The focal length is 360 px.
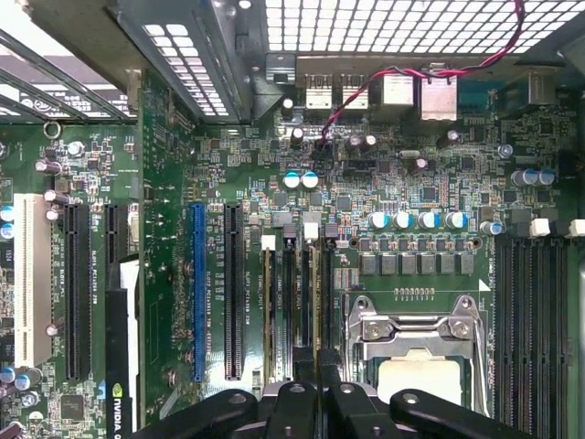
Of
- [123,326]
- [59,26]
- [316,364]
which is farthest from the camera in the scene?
[316,364]

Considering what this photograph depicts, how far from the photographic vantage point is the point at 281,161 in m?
0.19

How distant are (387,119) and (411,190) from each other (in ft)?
0.13

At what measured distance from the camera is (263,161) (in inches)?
7.56

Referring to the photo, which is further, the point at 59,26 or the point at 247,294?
the point at 247,294

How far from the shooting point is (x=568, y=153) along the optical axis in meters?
0.20

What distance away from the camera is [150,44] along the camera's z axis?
10.6 centimetres

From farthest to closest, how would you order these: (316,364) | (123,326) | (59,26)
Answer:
(316,364) → (123,326) → (59,26)

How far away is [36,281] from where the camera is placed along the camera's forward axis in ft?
0.58

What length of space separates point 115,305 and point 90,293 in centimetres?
8.3

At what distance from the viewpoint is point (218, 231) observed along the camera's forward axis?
0.628 ft

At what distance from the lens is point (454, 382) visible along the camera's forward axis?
18.6cm

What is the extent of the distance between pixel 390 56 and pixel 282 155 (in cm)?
7.0

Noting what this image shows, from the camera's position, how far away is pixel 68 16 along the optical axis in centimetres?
9.0

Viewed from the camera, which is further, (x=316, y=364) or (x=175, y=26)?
(x=316, y=364)

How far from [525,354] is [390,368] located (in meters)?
0.07

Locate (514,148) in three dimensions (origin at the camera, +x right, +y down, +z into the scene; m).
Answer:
(0.121, -0.041, 0.195)

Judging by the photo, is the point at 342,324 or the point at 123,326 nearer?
the point at 123,326

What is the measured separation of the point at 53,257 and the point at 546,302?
263 millimetres

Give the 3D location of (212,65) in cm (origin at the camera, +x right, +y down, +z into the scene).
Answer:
(-2.6, -5.4, 12.1)

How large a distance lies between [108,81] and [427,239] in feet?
0.54

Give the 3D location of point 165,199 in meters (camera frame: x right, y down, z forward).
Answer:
(-0.049, -0.010, 0.141)

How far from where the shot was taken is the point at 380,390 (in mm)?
186
